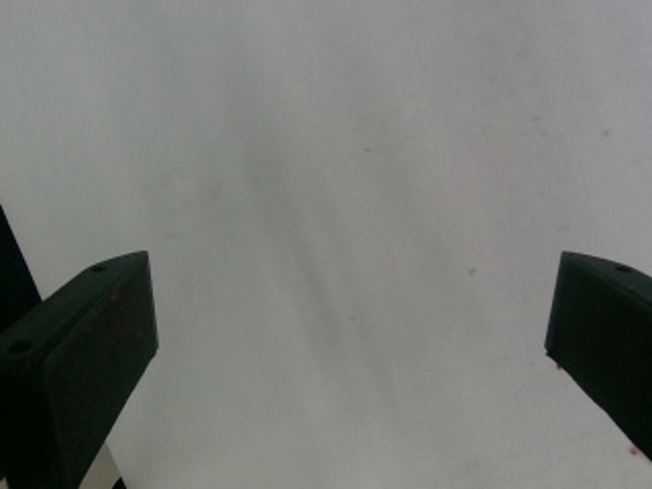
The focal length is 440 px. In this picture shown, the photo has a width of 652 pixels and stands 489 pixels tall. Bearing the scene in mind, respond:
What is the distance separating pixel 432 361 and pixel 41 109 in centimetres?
17.8

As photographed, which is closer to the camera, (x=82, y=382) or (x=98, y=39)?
(x=82, y=382)

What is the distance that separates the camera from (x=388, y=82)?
15.6 cm

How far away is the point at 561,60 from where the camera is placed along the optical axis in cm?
15.3

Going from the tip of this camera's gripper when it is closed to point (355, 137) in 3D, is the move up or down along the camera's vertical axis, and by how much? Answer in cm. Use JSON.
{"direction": "up", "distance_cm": 4.5}

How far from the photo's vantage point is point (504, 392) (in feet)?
0.565

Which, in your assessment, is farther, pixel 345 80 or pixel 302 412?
pixel 302 412

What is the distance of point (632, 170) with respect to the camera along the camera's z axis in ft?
0.517

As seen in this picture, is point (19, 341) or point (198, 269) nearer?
point (19, 341)

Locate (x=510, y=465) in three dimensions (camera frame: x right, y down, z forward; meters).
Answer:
(0.073, 0.087, 0.177)

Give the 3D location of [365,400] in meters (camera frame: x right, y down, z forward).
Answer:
(0.016, 0.062, 0.176)

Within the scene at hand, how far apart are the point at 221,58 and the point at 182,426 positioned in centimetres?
14.6

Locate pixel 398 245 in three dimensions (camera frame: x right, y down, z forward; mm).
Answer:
(27, 0, 165)

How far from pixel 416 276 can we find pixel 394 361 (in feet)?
0.114

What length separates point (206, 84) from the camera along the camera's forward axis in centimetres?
15.9

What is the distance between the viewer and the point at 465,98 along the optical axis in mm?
156

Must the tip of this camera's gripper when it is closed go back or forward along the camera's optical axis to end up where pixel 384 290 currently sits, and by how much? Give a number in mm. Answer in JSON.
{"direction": "forward", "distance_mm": 56}

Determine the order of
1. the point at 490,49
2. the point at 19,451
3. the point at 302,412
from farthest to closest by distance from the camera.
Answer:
the point at 302,412, the point at 490,49, the point at 19,451

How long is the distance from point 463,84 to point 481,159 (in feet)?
0.088

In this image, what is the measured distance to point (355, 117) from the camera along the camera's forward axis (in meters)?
0.159

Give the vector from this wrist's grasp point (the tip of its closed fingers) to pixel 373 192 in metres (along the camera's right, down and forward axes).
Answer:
(0.013, -0.025, 0.050)

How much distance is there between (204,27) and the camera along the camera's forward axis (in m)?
0.155

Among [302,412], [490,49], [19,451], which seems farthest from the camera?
[302,412]

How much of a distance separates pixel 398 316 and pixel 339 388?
3.7cm

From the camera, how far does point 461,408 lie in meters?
0.174

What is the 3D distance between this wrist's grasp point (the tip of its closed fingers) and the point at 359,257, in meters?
0.055
